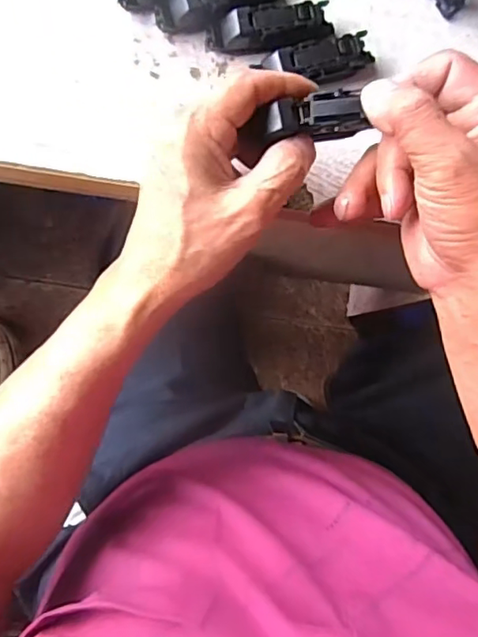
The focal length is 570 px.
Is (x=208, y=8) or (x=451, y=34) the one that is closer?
(x=208, y=8)

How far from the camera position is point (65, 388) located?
0.993 feet

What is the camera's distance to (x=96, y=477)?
454mm

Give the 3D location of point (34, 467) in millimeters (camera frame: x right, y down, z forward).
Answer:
(-115, 84, 314)

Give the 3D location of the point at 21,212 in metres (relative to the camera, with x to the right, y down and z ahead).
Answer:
(-0.428, -0.208, 1.107)

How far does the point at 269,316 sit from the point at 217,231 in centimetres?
81.1

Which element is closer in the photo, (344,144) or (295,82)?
(295,82)

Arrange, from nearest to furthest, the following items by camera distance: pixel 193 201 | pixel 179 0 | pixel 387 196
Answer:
pixel 193 201, pixel 387 196, pixel 179 0

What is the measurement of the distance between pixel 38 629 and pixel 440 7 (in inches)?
17.29

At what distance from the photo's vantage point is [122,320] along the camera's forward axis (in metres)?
0.292

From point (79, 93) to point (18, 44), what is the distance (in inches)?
1.89

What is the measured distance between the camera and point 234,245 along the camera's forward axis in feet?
0.934

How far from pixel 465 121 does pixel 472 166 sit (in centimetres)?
3.5

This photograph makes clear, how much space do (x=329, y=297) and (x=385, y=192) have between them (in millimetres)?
871

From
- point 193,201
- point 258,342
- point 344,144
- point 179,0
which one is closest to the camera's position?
point 193,201

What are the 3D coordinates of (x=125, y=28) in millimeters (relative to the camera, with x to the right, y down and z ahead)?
(-71, -181, 356)

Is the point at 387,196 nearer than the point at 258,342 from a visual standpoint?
Yes

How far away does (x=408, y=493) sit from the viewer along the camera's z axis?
389 mm

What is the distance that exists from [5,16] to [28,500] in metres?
0.292

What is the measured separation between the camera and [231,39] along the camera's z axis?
0.352 meters

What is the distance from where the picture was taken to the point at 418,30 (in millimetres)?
386

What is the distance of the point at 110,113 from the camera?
1.154ft

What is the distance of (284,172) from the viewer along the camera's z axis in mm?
285
